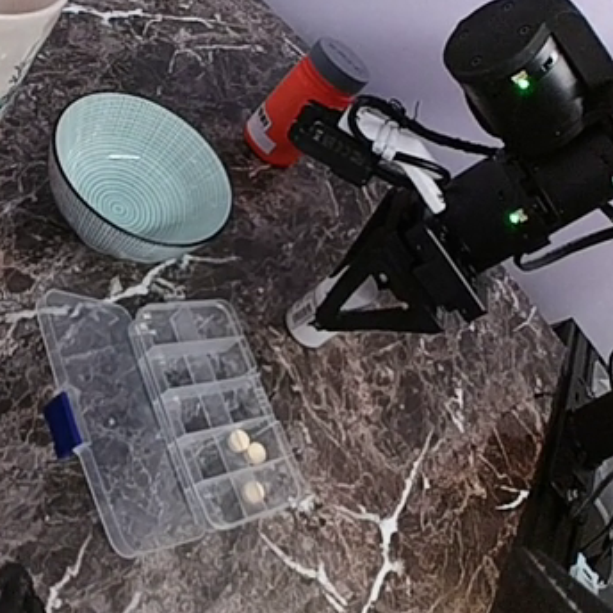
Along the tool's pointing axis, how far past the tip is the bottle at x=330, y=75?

About 40.1 cm

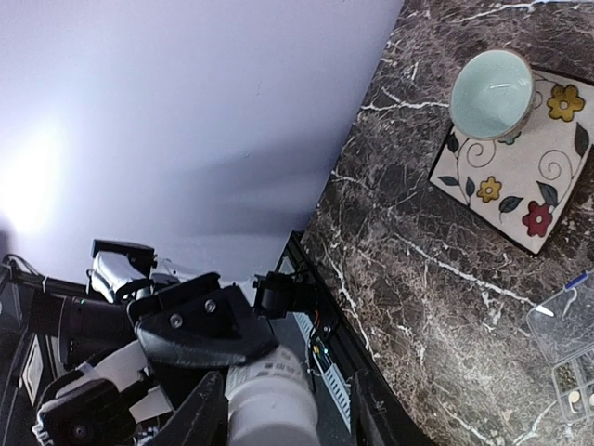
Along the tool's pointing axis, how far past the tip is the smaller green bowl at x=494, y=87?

About 29.3 cm

